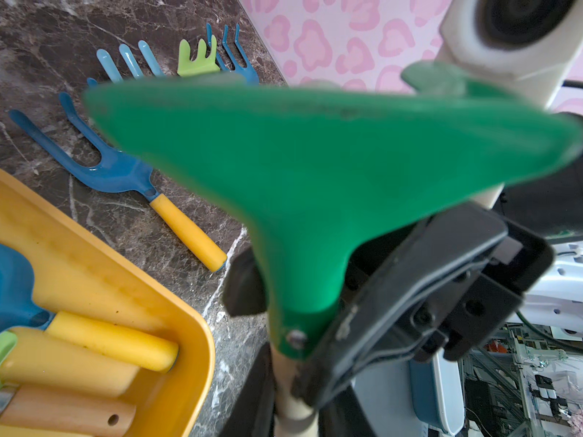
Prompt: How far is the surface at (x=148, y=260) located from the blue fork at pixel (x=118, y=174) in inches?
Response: 3.4 inches

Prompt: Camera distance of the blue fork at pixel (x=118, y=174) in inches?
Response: 9.7 inches

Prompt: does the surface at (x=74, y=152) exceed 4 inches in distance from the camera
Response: yes

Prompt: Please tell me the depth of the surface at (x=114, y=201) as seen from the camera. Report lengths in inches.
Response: 9.8 inches

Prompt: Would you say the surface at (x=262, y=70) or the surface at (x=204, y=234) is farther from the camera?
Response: the surface at (x=262, y=70)

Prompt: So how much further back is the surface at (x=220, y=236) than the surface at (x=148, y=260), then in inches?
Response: 2.5 inches

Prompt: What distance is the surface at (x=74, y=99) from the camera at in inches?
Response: 9.6 inches

